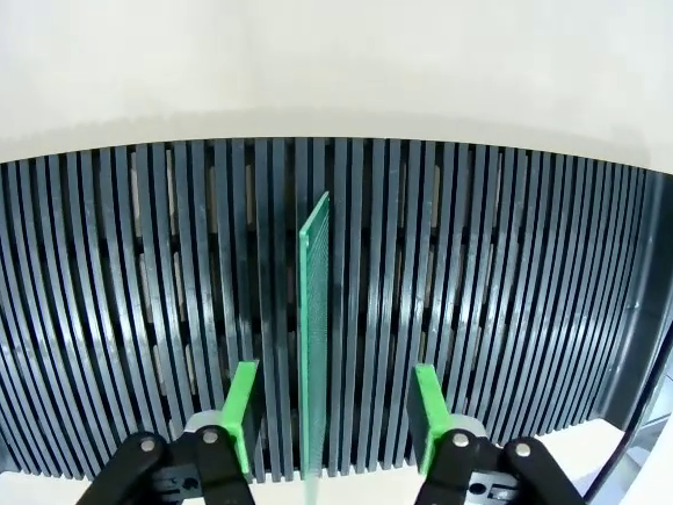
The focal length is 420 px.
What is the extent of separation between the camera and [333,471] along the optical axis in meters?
0.211

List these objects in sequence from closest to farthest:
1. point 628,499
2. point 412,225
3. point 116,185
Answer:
point 116,185 < point 412,225 < point 628,499

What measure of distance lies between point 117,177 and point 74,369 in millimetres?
96

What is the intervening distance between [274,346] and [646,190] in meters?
0.231

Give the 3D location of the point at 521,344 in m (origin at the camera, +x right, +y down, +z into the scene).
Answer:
(0.101, 0.049, 0.208)

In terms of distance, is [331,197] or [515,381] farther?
[515,381]

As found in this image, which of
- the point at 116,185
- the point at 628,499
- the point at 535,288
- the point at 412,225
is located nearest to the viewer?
the point at 116,185

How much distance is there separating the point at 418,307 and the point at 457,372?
0.153 feet

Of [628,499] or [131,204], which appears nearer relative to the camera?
[131,204]

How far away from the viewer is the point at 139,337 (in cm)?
16.9

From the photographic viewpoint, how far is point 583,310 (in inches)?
8.41

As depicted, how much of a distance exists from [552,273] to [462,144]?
0.087 metres

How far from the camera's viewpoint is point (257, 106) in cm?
17.4

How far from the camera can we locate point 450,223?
18.6cm

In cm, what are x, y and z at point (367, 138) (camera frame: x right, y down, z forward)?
(1.3, -4.7, 16.9)

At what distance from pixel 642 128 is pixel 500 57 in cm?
12.3

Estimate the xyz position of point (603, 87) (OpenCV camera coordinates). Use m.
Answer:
(0.162, -0.101, 0.201)

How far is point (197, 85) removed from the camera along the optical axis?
0.166m

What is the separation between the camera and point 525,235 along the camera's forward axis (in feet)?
0.626

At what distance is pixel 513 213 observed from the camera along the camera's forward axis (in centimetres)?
18.6

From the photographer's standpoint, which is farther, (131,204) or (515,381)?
(515,381)

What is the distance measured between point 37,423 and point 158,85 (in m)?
0.187

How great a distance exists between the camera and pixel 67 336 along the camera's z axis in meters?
0.162
